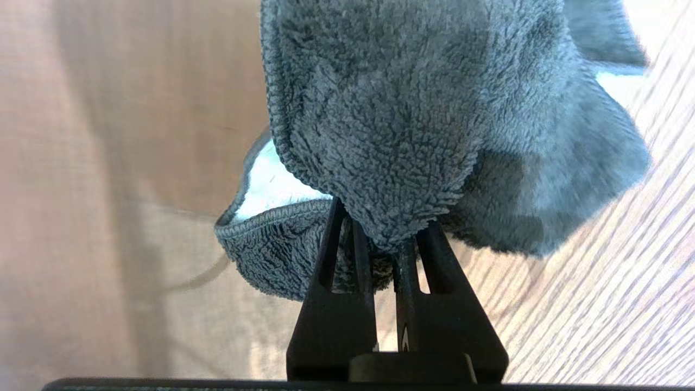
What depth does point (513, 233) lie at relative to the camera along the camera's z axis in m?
0.161

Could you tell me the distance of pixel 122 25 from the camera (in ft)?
0.453

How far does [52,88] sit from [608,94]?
23.2cm

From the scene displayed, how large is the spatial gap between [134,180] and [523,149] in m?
0.178

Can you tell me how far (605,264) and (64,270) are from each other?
30.4cm

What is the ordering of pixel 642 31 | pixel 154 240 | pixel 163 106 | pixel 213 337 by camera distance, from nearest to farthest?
1. pixel 642 31
2. pixel 163 106
3. pixel 154 240
4. pixel 213 337

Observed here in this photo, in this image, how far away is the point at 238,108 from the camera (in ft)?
0.492

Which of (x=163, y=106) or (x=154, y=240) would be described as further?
(x=154, y=240)

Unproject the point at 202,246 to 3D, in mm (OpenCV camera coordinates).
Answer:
(-78, 29, 190)

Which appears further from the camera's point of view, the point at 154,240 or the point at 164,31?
the point at 154,240

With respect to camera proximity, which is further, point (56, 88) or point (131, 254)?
point (131, 254)

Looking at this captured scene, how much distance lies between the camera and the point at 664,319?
0.188m

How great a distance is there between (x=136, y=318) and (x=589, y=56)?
278 mm

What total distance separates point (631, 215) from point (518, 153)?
0.076 m

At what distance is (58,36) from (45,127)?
0.046 meters

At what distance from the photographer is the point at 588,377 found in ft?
0.709

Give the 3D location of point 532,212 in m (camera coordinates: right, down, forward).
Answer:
(0.082, 0.008, 0.152)

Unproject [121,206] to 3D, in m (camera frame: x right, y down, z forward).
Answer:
(-0.116, 0.006, 0.181)

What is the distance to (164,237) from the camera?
0.620 feet

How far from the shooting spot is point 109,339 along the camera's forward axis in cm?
23.8

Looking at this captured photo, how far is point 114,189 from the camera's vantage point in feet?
0.580

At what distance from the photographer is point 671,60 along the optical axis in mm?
126

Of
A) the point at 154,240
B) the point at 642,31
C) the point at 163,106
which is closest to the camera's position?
the point at 642,31
